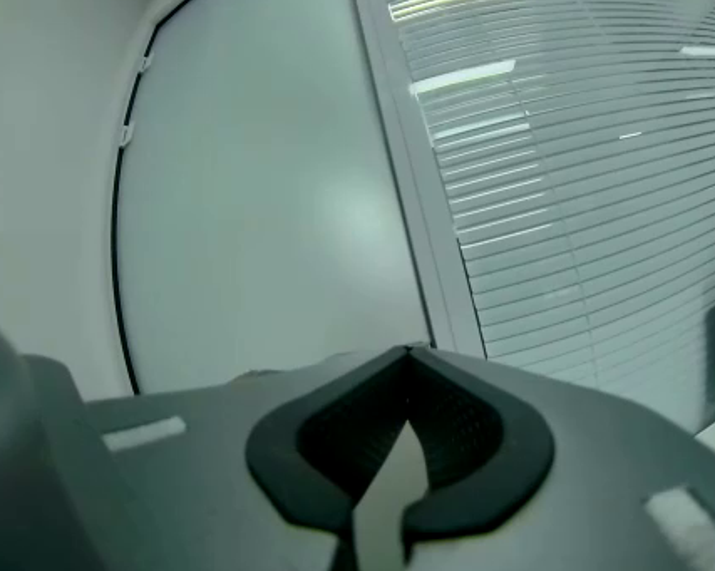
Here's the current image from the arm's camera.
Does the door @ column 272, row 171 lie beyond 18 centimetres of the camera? Yes
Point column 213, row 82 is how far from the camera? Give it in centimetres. The depth is 45.9 centimetres.
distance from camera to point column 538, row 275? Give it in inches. About 10.7 inches from the camera.
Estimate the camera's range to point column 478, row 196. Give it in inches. Close to 11.3 inches.
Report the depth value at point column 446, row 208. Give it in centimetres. It's about 29.3 centimetres away.
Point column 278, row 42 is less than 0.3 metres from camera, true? No
